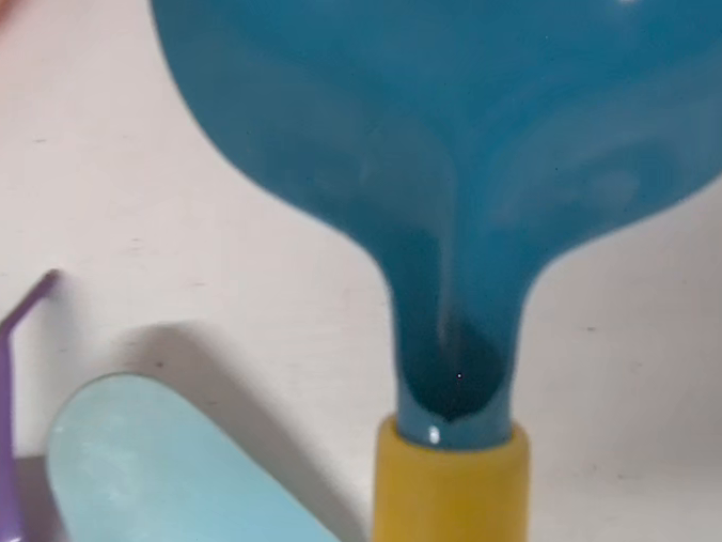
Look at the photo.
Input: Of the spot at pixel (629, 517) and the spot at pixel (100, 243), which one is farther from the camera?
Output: The spot at pixel (100, 243).
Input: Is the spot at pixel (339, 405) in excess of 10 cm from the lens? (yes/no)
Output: Yes.
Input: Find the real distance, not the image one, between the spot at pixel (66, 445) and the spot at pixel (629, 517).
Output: 14.8 cm.
